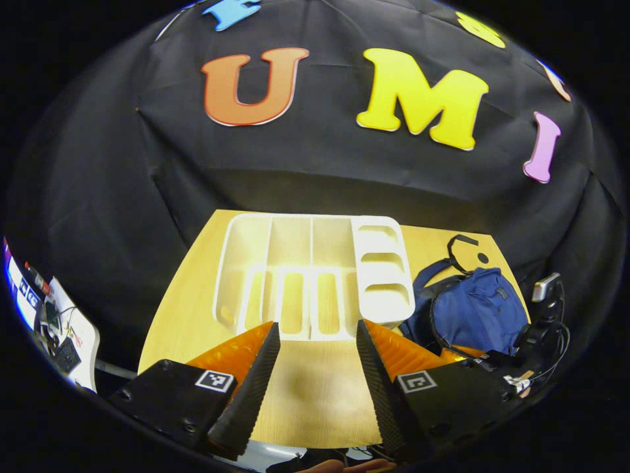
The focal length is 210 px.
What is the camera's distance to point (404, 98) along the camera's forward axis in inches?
13.27

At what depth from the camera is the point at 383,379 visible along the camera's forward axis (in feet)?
0.233

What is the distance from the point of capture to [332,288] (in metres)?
0.436

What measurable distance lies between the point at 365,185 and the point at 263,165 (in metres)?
0.278

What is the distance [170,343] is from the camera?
28.2 centimetres

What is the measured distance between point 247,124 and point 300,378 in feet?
2.038

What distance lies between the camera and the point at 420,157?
0.453 m

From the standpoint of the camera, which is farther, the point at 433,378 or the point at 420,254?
the point at 420,254

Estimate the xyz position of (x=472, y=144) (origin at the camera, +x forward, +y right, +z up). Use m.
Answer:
(0.388, 0.423, 0.284)

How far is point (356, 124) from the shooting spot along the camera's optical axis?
41.4 centimetres

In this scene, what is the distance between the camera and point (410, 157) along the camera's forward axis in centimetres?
45.9

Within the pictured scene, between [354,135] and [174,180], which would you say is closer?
[354,135]

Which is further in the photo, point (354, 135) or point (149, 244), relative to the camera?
point (149, 244)

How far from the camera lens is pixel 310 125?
0.423 meters

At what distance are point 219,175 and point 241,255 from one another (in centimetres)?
30.9

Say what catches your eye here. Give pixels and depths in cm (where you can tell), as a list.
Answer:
- white cutlery tray (311, 272): 46.1 cm
- schoolbag (472, 309)

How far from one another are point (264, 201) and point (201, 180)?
22.1 cm

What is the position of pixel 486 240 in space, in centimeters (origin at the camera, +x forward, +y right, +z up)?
(60.0, 65.8, -1.3)
